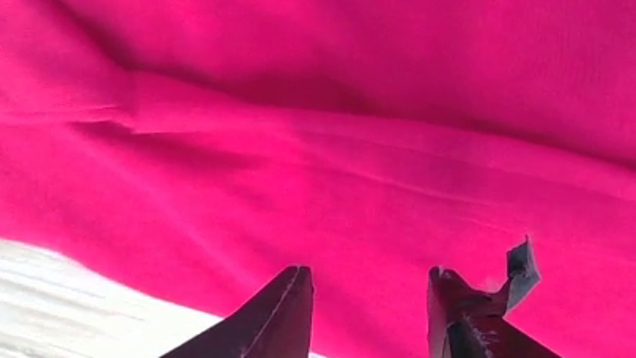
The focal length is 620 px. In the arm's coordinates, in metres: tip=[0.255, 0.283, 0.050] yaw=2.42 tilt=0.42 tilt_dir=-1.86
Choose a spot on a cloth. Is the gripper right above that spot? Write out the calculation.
Cloth: pixel (192, 62)
Spot straight below the gripper: (391, 212)
Offset right in the picture ≈ -0.055 m
Offset up in the picture ≈ 0.042 m
Picture right, in the arm's axes = (cos(yaw), sin(yaw)) = (cos(2.42), sin(2.42)) = (-0.751, 0.661)
Picture up, in the arm's axes = (-sin(yaw), cos(yaw)) = (-0.661, -0.751)
Move = offset right × picture right + offset up × picture up = -0.055 × (-0.751, 0.661) + 0.042 × (-0.661, -0.751) = (0.014, -0.068) m
Goal = tip + move = (0.255, 0.283) + (0.014, -0.068) = (0.269, 0.215) m
Distance to move = √(0.014² + (-0.068)²) = 0.069 m
Lined up (within 0.02 m)? 0.069 ≥ 0.02, so no
